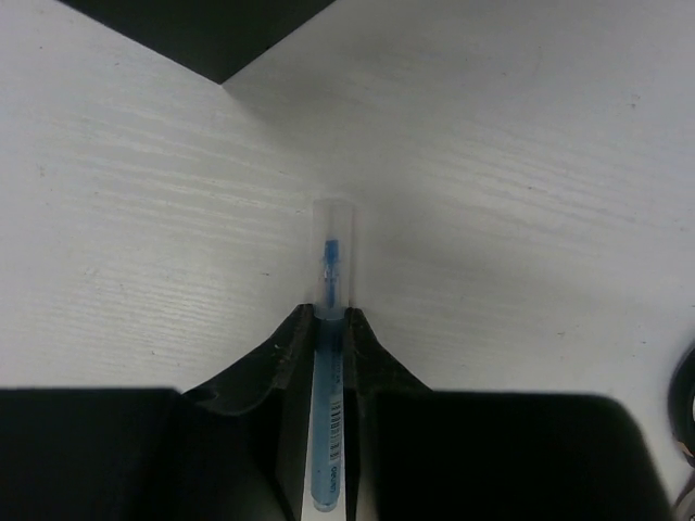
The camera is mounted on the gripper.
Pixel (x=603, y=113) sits 13.5 cm from the camera.
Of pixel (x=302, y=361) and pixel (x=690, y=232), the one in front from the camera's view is pixel (x=302, y=361).
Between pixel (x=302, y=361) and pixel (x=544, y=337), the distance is 9.8 cm.
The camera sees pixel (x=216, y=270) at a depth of 14.4 cm.
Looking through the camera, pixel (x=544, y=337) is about 15.5 cm away.
